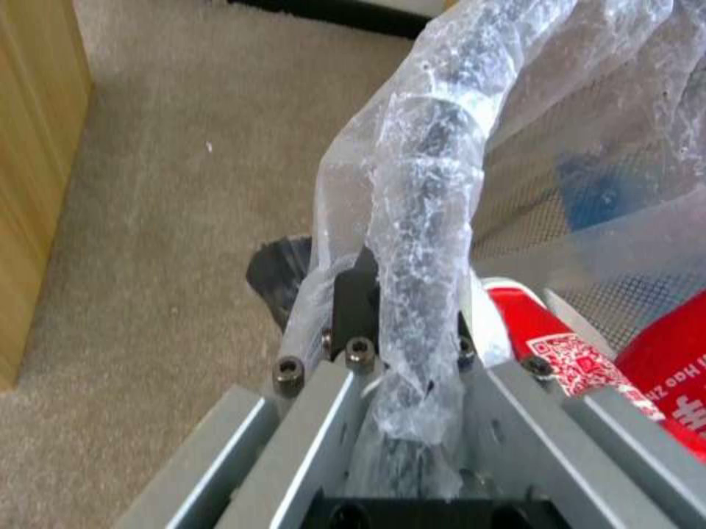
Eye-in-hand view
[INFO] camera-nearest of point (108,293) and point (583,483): point (583,483)
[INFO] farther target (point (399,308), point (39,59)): point (39,59)
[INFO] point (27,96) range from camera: 0.378 m
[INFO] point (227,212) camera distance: 0.567 m
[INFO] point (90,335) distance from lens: 0.423 m
